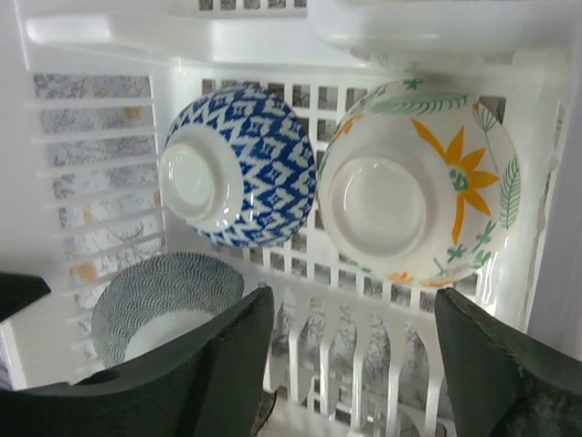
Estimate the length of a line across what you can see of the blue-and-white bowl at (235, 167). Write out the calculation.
Physical size ~ 10.6 cm
Edges: (237, 85), (237, 246)
Size in the image = 246 - 85 = 161 px
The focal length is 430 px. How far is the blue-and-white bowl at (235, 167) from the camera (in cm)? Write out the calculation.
Distance from the camera = focal length * physical size / size in the image = 430 * 10.6 / 161 = 28.3 cm
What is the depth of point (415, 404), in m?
0.318
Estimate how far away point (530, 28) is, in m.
0.129
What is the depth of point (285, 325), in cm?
33.9
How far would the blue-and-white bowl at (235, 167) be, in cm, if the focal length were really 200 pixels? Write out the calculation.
Distance from the camera = focal length * physical size / size in the image = 200 * 10.6 / 161 = 13.2 cm
